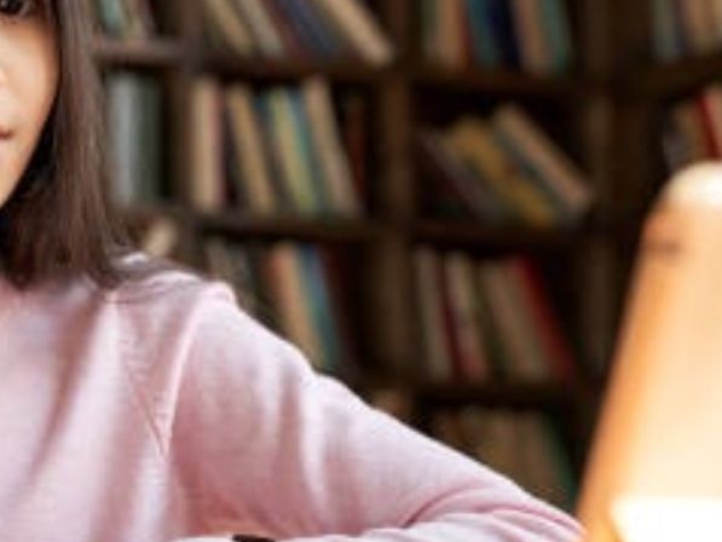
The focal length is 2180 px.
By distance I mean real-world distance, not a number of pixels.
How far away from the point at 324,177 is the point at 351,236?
0.13 metres

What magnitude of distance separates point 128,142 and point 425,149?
65 cm

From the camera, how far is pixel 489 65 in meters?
4.42

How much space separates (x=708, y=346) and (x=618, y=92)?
3.99 m

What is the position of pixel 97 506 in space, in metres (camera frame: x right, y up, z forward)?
(-0.15, -0.13, 1.23)

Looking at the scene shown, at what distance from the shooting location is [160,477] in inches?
48.5

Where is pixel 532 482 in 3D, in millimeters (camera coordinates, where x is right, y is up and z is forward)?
(336, -415, 4333)

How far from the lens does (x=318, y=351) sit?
4135 millimetres

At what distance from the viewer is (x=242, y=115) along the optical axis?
161 inches

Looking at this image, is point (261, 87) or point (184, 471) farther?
point (261, 87)

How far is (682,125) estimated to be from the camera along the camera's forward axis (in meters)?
4.27

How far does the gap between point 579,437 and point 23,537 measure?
10.8 ft

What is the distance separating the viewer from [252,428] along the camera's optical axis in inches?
47.0

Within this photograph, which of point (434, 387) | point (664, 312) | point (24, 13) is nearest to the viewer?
point (664, 312)

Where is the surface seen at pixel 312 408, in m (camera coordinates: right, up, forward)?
(-0.03, -0.07, 1.16)

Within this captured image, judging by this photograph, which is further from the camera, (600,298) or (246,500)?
(600,298)

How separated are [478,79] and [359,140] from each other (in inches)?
11.0

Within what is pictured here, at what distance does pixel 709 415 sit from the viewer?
530mm

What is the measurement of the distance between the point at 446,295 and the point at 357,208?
265mm

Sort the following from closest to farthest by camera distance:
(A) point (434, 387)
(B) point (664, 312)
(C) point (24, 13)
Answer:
(B) point (664, 312), (C) point (24, 13), (A) point (434, 387)

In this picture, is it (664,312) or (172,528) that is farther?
(172,528)

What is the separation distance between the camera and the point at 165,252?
393 cm

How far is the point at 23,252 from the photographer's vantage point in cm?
128
